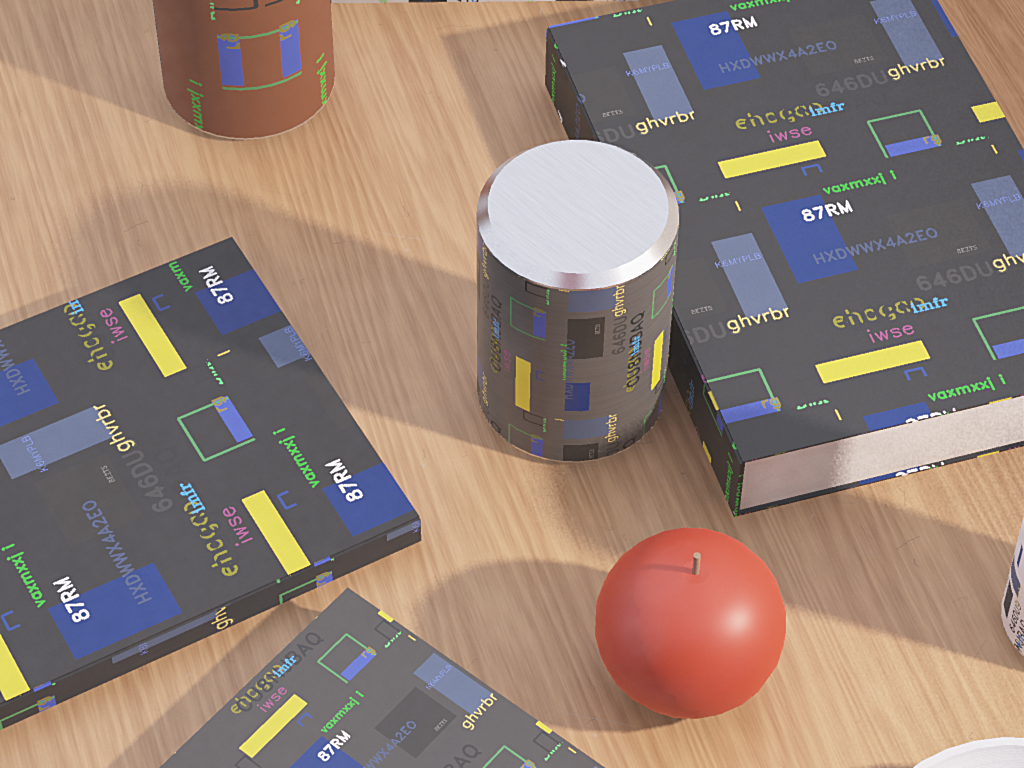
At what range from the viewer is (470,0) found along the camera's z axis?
4.031 feet

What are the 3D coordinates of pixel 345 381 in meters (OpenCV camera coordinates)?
(-0.066, -0.001, 1.092)

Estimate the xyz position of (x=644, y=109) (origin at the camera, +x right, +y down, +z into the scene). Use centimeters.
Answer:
(5.5, -11.4, 113.9)

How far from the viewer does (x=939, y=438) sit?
3.462 ft

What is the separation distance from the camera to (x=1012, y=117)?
2.153 metres

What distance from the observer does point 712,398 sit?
1045mm

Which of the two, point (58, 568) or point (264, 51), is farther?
point (264, 51)

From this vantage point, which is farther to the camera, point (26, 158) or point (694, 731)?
point (26, 158)

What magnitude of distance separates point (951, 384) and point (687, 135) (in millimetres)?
162

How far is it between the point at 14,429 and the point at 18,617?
8.8cm

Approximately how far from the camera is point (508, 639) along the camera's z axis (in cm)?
101.5

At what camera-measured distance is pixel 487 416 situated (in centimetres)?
107.2

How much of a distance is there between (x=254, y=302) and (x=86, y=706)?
188mm

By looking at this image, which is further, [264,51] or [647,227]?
[264,51]

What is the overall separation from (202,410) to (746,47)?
0.285m

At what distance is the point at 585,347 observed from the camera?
39.68 inches

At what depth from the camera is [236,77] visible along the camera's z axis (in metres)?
1.140
